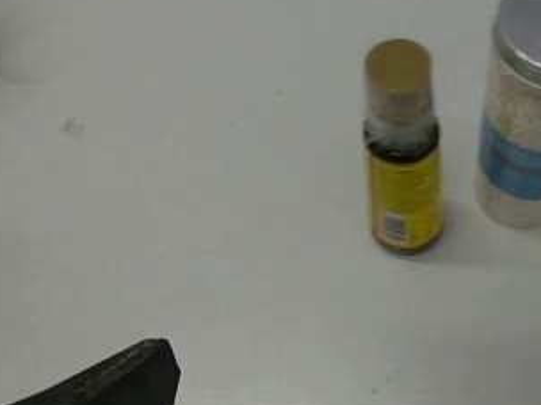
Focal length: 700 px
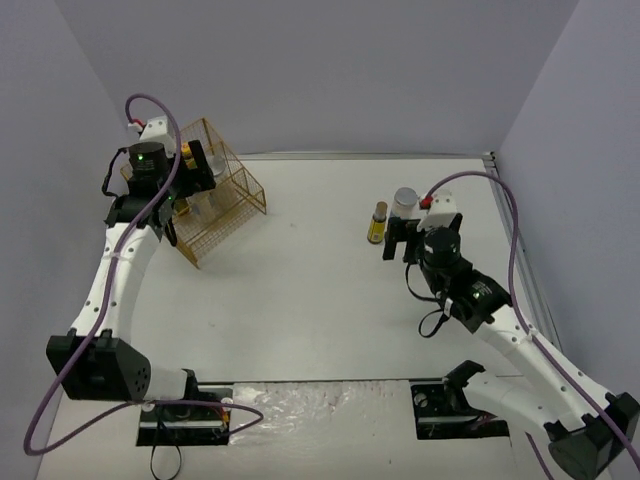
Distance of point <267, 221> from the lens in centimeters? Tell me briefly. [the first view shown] It's about 43.5 cm away.
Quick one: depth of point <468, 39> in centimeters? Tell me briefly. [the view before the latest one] Maybe 46.9 cm.
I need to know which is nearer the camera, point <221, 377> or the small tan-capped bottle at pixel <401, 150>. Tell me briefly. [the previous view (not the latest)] The small tan-capped bottle at pixel <401, 150> is closest.
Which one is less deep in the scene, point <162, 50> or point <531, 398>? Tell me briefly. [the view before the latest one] Point <531, 398> is nearer.
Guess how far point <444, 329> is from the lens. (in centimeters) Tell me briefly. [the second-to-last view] The depth is 37.9 cm.
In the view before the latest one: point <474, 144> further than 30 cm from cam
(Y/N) Y
